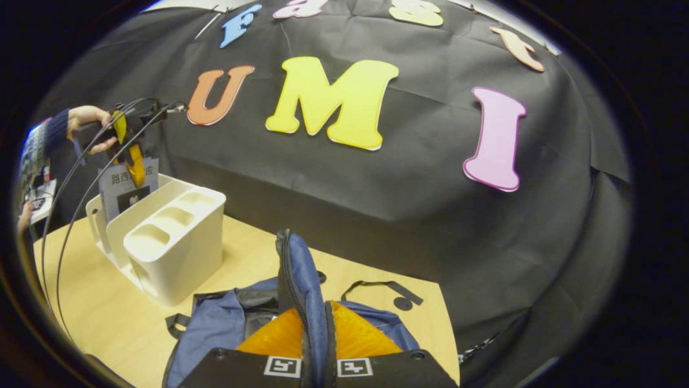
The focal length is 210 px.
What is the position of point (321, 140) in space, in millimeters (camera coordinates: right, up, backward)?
(-60, 173, -574)

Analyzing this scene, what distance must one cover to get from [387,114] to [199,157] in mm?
680

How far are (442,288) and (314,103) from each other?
73.3 centimetres

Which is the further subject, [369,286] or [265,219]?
[265,219]

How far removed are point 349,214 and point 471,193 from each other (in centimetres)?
33.5

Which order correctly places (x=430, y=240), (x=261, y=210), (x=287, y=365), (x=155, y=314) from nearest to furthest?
(x=287, y=365)
(x=155, y=314)
(x=430, y=240)
(x=261, y=210)

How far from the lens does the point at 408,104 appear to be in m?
0.496

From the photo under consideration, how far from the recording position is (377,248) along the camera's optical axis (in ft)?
1.911

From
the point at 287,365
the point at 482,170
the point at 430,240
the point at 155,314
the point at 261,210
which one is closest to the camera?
the point at 287,365

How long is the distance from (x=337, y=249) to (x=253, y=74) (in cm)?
72.0

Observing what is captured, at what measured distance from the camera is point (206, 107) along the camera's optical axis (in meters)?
0.612

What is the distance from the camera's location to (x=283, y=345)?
0.071 metres

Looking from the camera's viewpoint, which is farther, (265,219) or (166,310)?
(265,219)

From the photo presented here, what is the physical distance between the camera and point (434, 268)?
0.556m

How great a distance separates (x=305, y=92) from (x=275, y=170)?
28.5cm

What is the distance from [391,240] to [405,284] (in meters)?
0.161

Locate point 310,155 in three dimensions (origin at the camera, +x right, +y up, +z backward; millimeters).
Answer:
(-91, 125, -585)

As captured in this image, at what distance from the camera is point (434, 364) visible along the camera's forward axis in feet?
0.162

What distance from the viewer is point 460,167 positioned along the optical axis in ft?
1.557

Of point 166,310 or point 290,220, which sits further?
point 290,220

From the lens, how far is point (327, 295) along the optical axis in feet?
1.451

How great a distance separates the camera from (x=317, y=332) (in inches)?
3.35

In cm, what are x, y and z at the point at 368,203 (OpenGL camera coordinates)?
(6.3, -2.6, -55.6)
